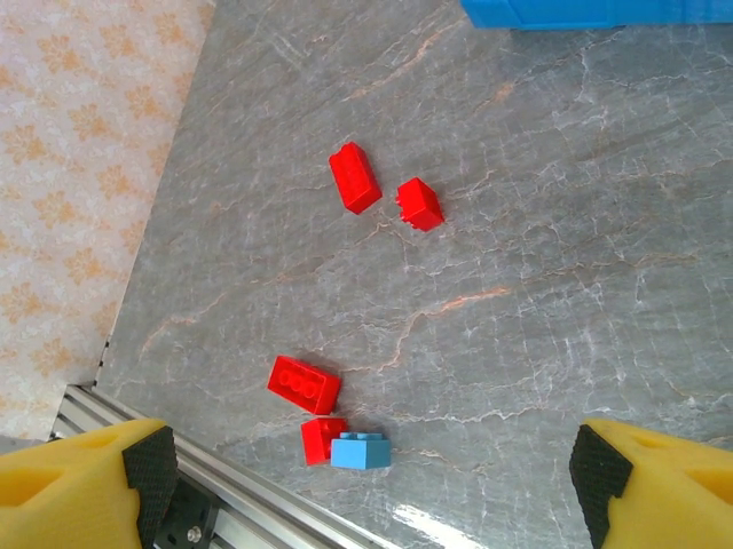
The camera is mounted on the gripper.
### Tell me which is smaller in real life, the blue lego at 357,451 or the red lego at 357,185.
The blue lego.

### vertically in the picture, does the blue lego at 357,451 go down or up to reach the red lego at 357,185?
Up.

